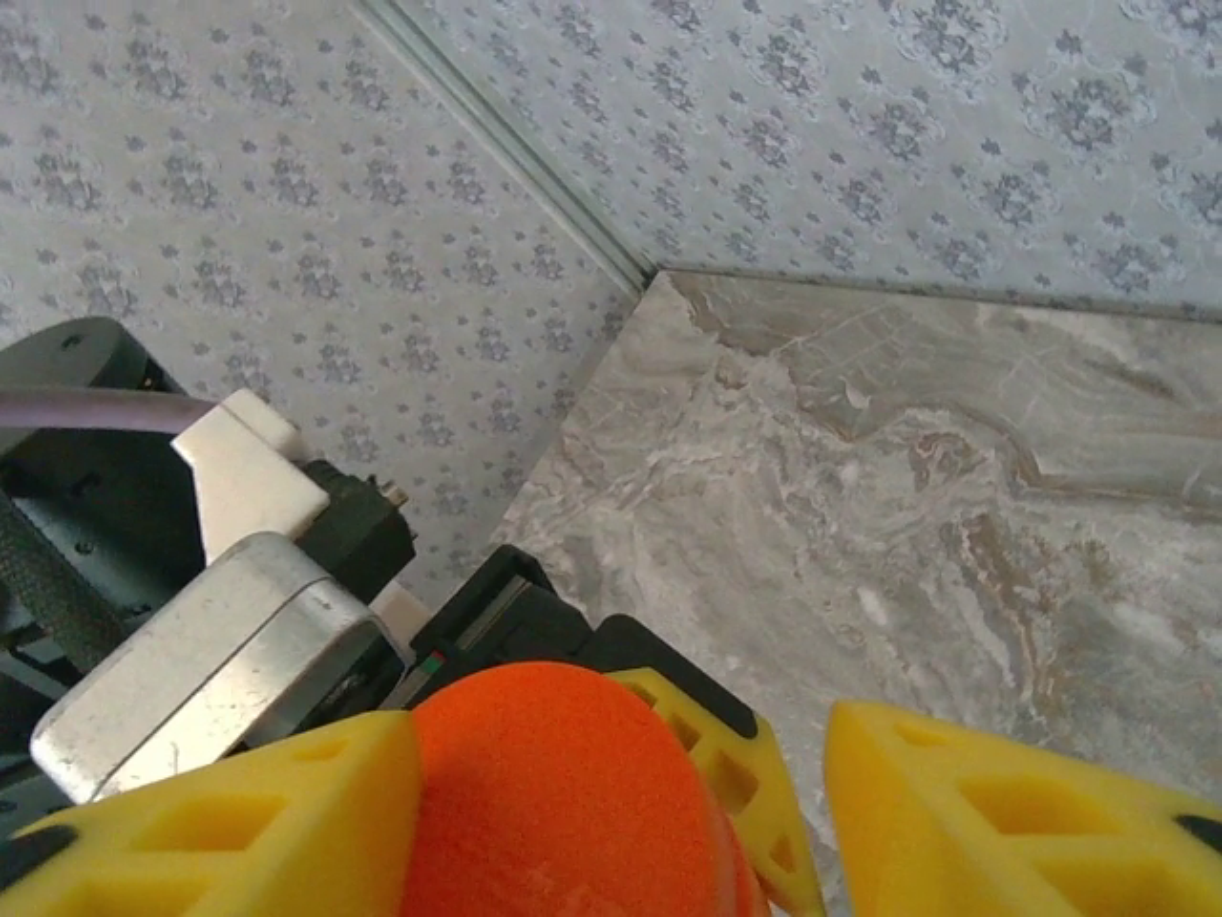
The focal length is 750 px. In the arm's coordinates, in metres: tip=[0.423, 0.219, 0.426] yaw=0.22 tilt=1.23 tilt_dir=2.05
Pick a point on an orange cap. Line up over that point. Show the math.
Orange cap: pixel (566, 807)
Going straight down, the gripper lands at: (622, 741)
Error right in the image: about -0.005 m
Error up in the image: about -0.008 m
Image right, in the arm's axes = (cos(yaw), sin(yaw)) = (cos(0.22), sin(0.22)) = (0.976, 0.218)
Image up, in the arm's axes = (-sin(yaw), cos(yaw)) = (-0.218, 0.976)
Move = error right * image right + error up * image up = -0.005 * (0.976, 0.218) + (-0.008) * (-0.218, 0.976) = (-0.003, -0.009) m
Target = tip + move = (0.423, 0.219) + (-0.003, -0.009) = (0.420, 0.210) m
Distance to move = sqrt((-0.003)^2 + (-0.009)^2) = 0.009 m
Lined up before moving (within 0.02 m)? 0.009 < 0.02, so yes
